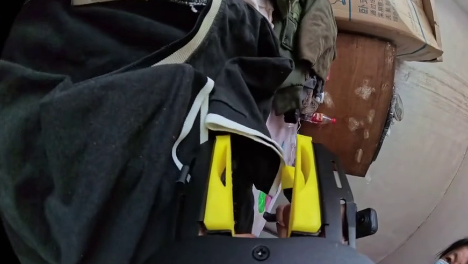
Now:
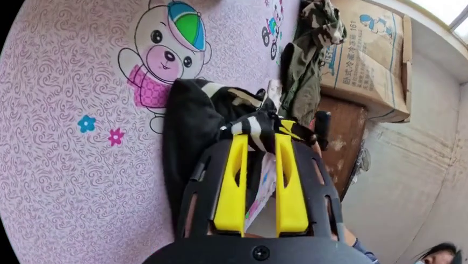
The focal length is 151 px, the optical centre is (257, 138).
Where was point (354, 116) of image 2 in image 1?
[380, 54]
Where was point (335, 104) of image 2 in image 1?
[353, 40]
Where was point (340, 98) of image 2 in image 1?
[359, 32]
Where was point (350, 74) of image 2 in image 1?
[365, 1]
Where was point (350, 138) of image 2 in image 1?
[379, 83]
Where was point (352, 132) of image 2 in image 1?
[381, 75]
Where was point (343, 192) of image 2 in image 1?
[376, 149]
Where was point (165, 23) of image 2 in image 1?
out of view
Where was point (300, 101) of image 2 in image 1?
[310, 33]
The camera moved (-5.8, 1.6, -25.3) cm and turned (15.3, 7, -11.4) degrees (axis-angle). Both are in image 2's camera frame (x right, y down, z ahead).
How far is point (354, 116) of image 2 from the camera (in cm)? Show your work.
In image 1: (380, 54)
Lens distortion: too large to triangulate
Depth by eye: about 117.6 cm
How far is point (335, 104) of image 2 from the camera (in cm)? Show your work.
In image 1: (353, 40)
Lens distortion: too large to triangulate
Depth by eye: about 122.8 cm
